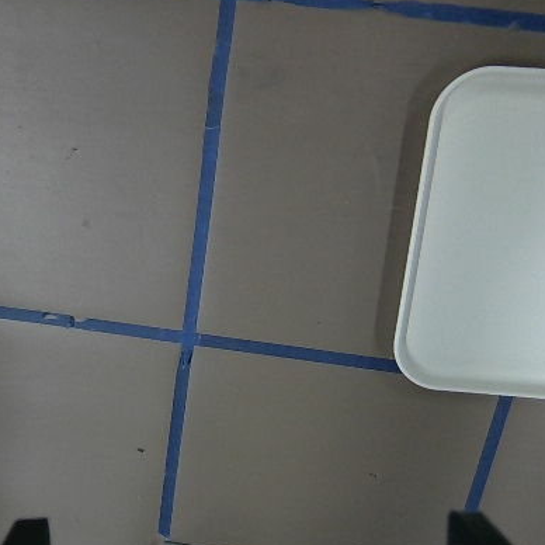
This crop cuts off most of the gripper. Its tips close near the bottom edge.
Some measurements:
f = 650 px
> The plate at pixel <523, 299> within 70 cm of the fingers' ends? True or false?
True.
